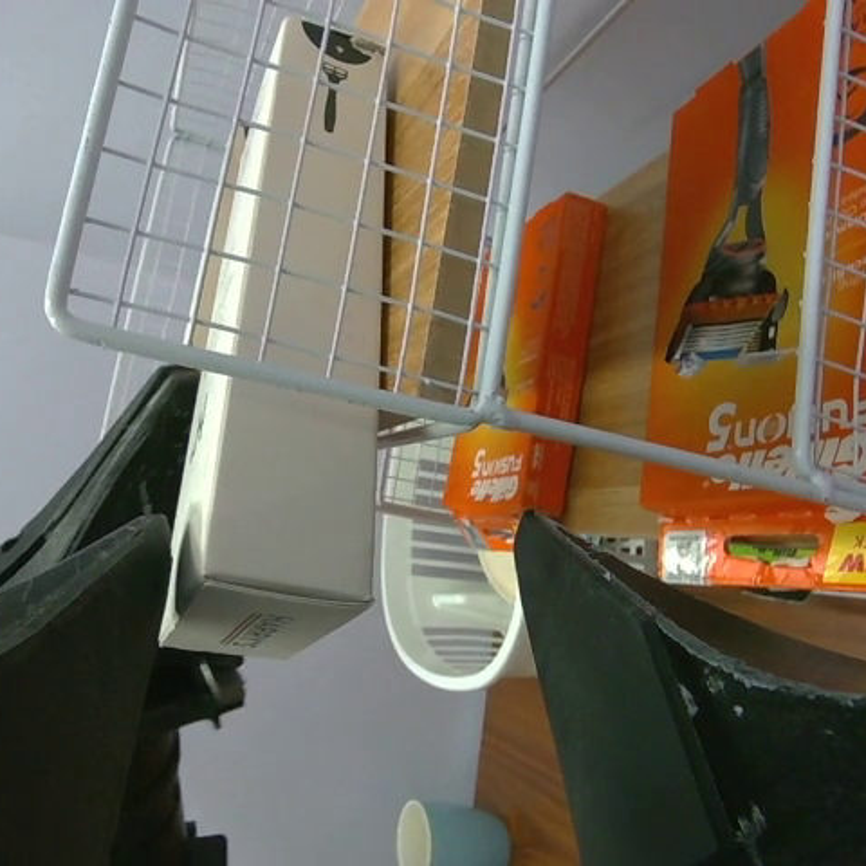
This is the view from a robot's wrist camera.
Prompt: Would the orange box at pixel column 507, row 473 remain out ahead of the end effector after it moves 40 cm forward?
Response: No.

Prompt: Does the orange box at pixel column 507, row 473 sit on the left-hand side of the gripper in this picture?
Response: No.

